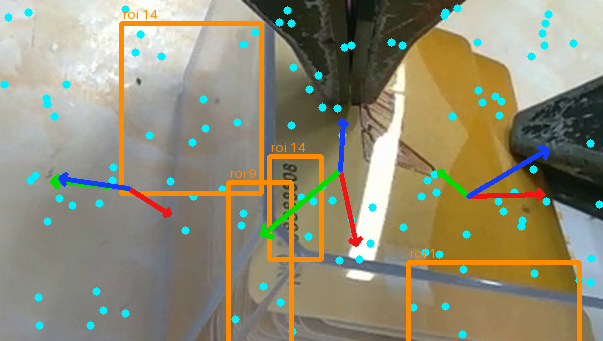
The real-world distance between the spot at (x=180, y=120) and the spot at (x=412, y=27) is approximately 9.3 cm.
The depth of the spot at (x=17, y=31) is 17.8 cm.
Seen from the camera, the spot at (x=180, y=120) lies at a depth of 18.1 cm.
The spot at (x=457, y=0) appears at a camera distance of 9.2 cm.
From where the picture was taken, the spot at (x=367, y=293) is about 12.0 cm away.
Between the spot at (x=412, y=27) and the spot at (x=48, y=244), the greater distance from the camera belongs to the spot at (x=48, y=244).
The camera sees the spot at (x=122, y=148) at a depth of 17.0 cm.
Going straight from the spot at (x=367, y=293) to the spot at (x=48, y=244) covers 6.8 cm.
